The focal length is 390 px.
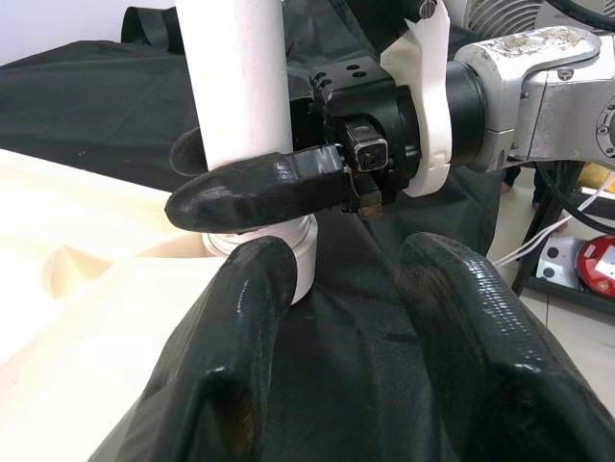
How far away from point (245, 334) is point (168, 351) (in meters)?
0.013

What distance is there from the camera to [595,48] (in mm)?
152

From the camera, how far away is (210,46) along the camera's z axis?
13.1 cm

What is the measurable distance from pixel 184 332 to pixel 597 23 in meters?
0.213

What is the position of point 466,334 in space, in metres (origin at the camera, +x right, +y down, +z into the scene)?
(0.025, 0.017, 0.062)

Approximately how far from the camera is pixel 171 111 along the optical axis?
38.9 centimetres

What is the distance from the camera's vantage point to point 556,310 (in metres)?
0.916

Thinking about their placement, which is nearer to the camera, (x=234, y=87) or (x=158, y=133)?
(x=234, y=87)

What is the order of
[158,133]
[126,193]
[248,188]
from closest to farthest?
1. [248,188]
2. [126,193]
3. [158,133]

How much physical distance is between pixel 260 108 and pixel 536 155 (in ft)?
0.391

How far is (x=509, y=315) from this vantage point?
6.1 cm

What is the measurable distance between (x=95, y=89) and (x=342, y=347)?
399 millimetres

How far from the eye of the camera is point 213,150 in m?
0.151

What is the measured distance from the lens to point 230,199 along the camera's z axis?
5.13 inches

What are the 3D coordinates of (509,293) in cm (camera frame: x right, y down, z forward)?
(3.4, 1.1, 6.6)

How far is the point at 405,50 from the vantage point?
0.446ft

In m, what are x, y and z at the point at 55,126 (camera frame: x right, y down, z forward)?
(-0.240, -0.097, 0.362)

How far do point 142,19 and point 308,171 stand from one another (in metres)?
0.592

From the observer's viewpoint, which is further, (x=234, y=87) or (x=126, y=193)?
(x=126, y=193)

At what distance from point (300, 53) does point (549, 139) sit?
45.2 centimetres

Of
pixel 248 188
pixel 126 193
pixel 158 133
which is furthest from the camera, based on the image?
pixel 158 133

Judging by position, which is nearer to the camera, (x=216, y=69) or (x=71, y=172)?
(x=216, y=69)

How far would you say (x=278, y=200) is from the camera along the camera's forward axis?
0.132 m
